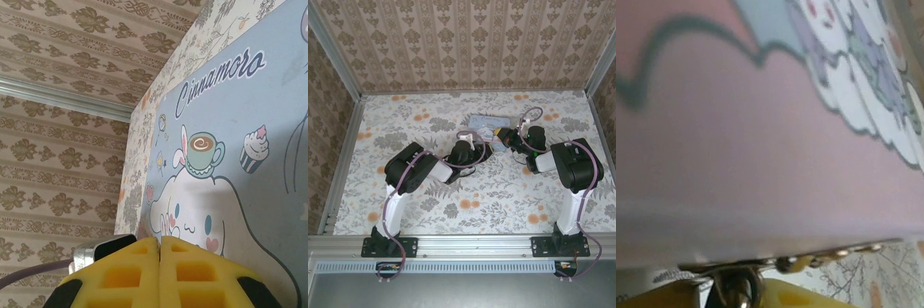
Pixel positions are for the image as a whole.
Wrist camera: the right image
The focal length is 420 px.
The distance from the camera to the surface at (813, 277) is 19.7 cm.
Measured from the camera, the surface at (865, 260) is 26.6 cm away.
From where the picture was taken, the surface at (911, 288) is about 33.8 cm away.
The surface at (773, 290) sits 8.4 cm from the camera.
